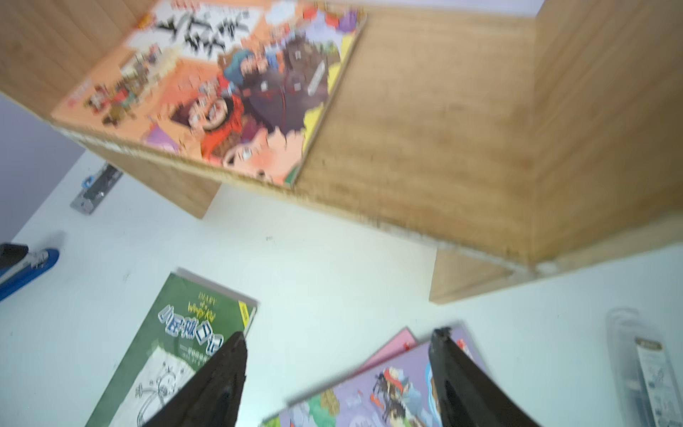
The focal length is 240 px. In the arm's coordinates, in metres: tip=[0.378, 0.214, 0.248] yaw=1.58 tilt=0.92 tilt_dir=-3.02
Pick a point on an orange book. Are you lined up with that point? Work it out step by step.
Orange book: at (219, 79)
Where the gripper would land if lowered vertically: (364, 337)
Offset right in the image ≈ -0.104 m
Offset up in the image ≈ 0.184 m
Image right, in the arm's axes = (cos(yaw), sin(yaw)) = (cos(1.58), sin(1.58)) = (-0.009, 1.000)
Image up, in the arm's axes = (-sin(yaw), cos(yaw)) = (-1.000, -0.009)
Move = offset right × image right + offset up × image up = -0.104 × (-0.009, 1.000) + 0.184 × (-1.000, -0.009) = (-0.183, -0.106) m
New position = tip + move = (0.378, 0.214) + (-0.183, -0.106) = (0.195, 0.108) m
Length of the move = √((-0.183)² + (-0.106)²) = 0.211 m
Lined up (within 0.02 m)? 0.211 ≥ 0.02, so no
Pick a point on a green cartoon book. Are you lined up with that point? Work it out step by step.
Green cartoon book: at (193, 317)
Where the gripper would land if lowered vertically: (364, 337)
Offset right in the image ≈ -0.233 m
Offset up in the image ≈ 0.019 m
Image right, in the arm's axes = (cos(yaw), sin(yaw)) = (cos(1.58), sin(1.58)) = (-0.009, 1.000)
Image up, in the arm's axes = (-sin(yaw), cos(yaw)) = (-1.000, -0.009)
Move = offset right × image right + offset up × image up = -0.233 × (-0.009, 1.000) + 0.019 × (-1.000, -0.009) = (-0.017, -0.233) m
New position = tip + move = (0.378, 0.214) + (-0.017, -0.233) = (0.361, -0.019) m
Length of the move = √((-0.017)² + (-0.233)²) = 0.234 m
Lined up (within 0.02 m)? 0.234 ≥ 0.02, so no
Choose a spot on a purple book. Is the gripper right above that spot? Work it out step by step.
Purple book: at (387, 396)
Where the gripper would land if lowered vertically: (364, 337)
Offset right in the image ≈ 0.025 m
Offset up in the image ≈ -0.056 m
Image right, in the arm's axes = (cos(yaw), sin(yaw)) = (cos(1.58), sin(1.58)) = (-0.009, 1.000)
Image up, in the arm's axes = (-sin(yaw), cos(yaw)) = (-1.000, -0.009)
Move = offset right × image right + offset up × image up = 0.025 × (-0.009, 1.000) + (-0.056) × (-1.000, -0.009) = (0.056, 0.026) m
New position = tip + move = (0.378, 0.214) + (0.056, 0.026) = (0.434, 0.240) m
Length of the move = √(0.056² + 0.026²) = 0.062 m
Lined up (within 0.02 m)? 0.062 ≥ 0.02, so no
